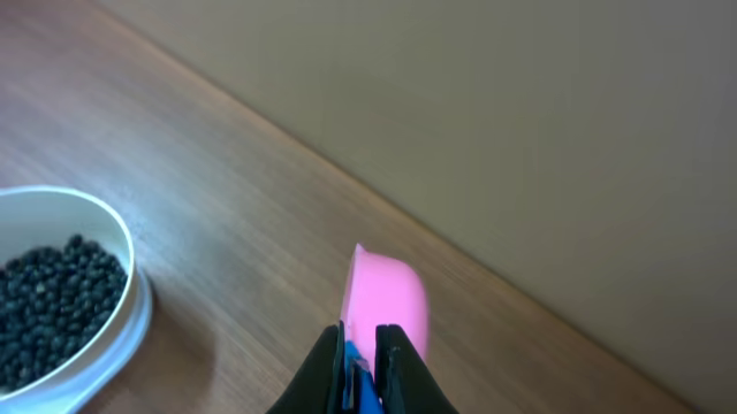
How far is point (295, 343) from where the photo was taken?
14.79 inches

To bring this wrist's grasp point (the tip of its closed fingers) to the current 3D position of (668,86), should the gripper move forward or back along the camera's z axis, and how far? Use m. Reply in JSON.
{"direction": "forward", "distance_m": 0.150}

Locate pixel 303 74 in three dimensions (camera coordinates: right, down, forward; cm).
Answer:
(-7.2, -15.5, 43.8)

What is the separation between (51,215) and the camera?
12.81 inches

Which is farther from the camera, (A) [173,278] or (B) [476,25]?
(A) [173,278]

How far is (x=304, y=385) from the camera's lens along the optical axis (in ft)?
0.205

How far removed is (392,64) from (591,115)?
179mm

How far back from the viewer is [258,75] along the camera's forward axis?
1.597 ft

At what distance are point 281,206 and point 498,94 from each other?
0.274 metres

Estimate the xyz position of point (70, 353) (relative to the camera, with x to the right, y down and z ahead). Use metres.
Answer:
(-0.228, 0.115, 0.287)

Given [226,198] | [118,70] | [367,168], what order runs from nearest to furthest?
1. [226,198]
2. [367,168]
3. [118,70]

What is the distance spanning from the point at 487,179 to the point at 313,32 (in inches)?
9.36

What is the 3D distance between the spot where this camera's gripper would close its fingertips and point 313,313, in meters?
0.315

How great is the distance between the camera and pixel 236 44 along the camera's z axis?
472 mm

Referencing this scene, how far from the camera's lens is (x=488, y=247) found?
17.53 inches

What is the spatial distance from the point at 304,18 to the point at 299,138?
171mm

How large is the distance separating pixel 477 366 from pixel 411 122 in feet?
0.878

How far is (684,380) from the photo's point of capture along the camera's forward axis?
40.2 centimetres

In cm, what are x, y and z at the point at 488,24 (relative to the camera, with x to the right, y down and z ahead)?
(9.6, -14.0, 28.6)

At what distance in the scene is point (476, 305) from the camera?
17.05 inches

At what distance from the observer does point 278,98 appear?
1.624ft

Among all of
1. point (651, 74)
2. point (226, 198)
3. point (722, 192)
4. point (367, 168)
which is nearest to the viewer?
point (651, 74)

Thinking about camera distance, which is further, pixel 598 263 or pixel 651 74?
pixel 598 263

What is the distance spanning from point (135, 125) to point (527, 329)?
55.0cm

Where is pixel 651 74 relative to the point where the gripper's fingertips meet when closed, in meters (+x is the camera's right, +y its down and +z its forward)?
(0.190, -0.123, 0.150)

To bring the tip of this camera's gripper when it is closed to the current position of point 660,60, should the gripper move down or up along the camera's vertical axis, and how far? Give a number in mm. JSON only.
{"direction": "up", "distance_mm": 129}
